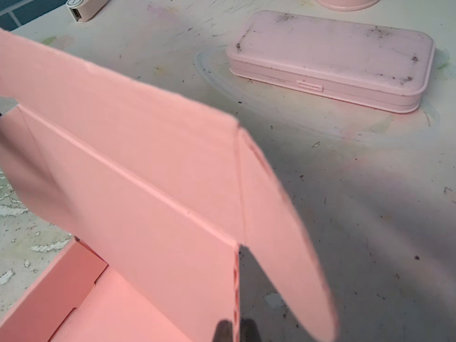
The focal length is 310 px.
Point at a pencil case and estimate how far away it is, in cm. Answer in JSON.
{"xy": [364, 64], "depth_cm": 30.2}
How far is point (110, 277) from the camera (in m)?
0.248
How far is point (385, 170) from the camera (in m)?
0.270
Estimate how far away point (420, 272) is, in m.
0.219
